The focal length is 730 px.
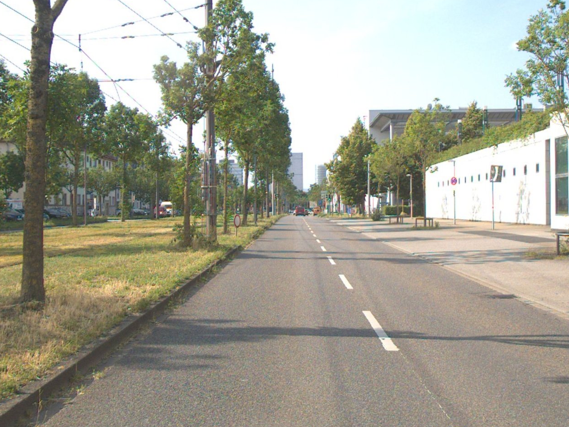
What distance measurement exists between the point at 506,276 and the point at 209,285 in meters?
6.56

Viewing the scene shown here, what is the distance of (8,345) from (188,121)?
15886 mm

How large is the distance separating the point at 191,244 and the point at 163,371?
15.1m

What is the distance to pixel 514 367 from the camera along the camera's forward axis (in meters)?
7.09

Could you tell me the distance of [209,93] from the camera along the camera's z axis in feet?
70.2

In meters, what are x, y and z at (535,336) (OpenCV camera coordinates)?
(3.04, 1.41, 8.86)

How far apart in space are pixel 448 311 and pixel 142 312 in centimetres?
444

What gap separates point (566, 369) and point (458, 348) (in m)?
1.26

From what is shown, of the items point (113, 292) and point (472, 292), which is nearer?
point (113, 292)

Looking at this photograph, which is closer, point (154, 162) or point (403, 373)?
point (403, 373)

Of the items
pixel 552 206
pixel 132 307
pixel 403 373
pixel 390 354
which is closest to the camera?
pixel 403 373

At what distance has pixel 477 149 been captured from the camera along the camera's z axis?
5969 centimetres

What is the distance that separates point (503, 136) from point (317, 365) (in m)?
49.0

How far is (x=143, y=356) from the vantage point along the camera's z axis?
741 centimetres

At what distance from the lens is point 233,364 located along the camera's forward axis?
7074mm

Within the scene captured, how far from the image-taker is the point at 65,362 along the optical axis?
6471 mm

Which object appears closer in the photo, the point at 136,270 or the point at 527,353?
the point at 527,353

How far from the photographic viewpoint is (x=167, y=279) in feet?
40.9

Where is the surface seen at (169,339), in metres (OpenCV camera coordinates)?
(-1.29, 1.35, 8.30)

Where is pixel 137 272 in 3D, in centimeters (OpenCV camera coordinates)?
(-280, 108, 1405)

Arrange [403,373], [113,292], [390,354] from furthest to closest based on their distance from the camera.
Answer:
[113,292], [390,354], [403,373]

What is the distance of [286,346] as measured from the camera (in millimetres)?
7968

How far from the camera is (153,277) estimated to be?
528 inches
